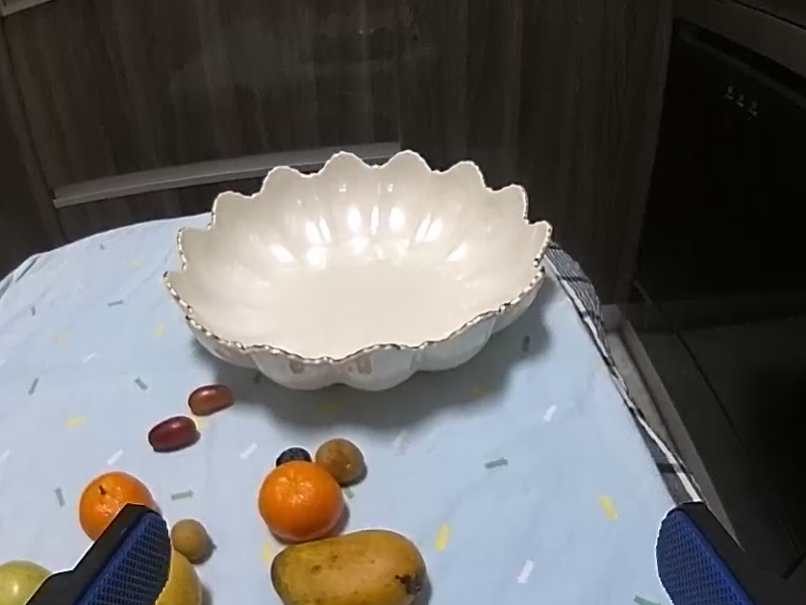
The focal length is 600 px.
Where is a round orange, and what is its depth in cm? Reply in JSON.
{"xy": [299, 494], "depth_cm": 30.3}
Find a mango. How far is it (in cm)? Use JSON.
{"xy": [358, 577], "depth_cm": 26.1}
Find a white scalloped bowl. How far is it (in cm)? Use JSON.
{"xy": [353, 273], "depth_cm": 50.8}
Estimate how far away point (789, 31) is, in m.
0.472
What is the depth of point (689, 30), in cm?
67.4
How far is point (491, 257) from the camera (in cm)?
47.6
